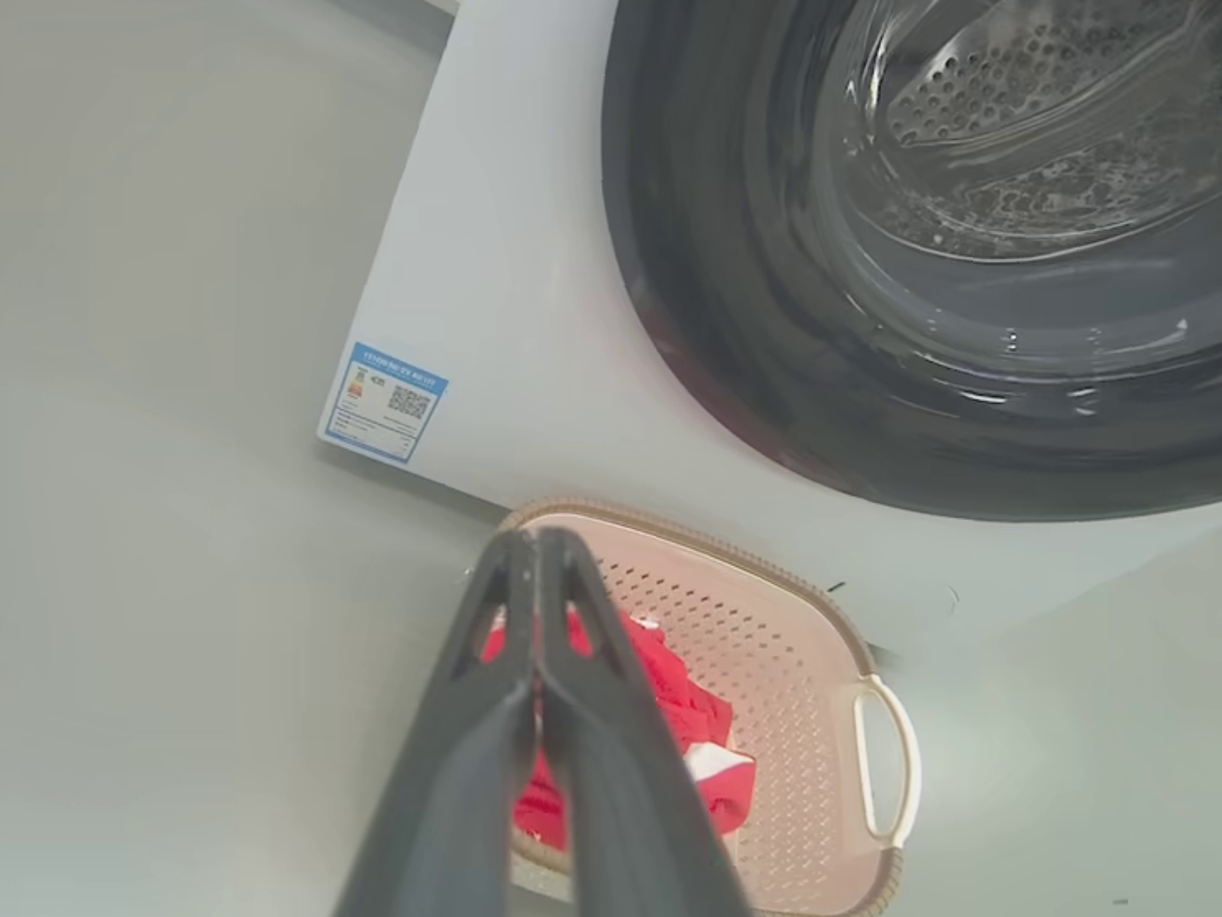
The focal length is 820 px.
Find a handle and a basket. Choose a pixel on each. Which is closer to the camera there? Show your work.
Handle: at (891, 833), depth: about 49.1 cm
Basket: at (767, 644), depth: about 62.2 cm
Comparison: 49.1 < 62.2
Closer to the camera: handle
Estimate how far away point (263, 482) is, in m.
0.63
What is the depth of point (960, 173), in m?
0.43
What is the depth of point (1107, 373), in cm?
42.8
